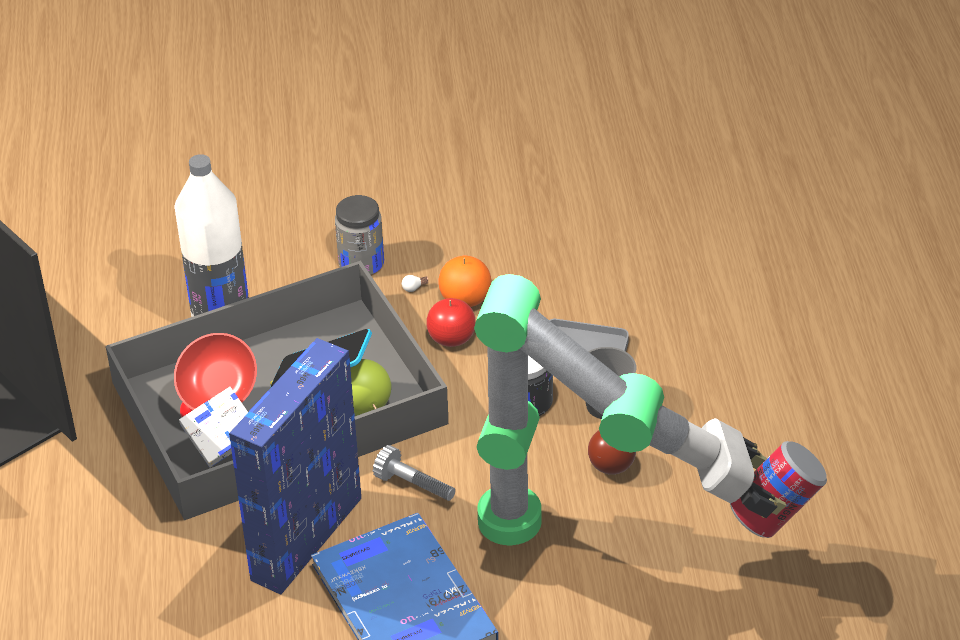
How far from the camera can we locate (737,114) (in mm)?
3542

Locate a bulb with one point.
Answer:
(413, 282)

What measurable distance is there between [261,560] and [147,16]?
1.351 metres

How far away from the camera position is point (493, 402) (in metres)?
2.711

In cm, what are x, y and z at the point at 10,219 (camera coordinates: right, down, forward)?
(-74.5, -15.9, 338.2)

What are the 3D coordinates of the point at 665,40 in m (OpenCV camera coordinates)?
(0.322, -0.485, 3.698)

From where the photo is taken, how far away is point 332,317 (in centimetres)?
319.5

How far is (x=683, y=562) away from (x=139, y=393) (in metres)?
0.832

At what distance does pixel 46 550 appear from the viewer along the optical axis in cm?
287.4

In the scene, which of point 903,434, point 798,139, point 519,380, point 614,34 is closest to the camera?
point 519,380

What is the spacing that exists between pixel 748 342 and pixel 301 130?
868 mm

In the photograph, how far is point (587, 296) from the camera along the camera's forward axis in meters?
3.222

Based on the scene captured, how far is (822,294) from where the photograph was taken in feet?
10.548

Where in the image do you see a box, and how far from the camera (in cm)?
(214, 425), 294.0 cm

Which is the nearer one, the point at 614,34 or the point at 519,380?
the point at 519,380

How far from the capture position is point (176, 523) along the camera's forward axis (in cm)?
290.5

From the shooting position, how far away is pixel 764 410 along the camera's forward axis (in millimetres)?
3039

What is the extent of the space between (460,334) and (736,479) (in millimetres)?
624

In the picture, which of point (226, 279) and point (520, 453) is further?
point (226, 279)
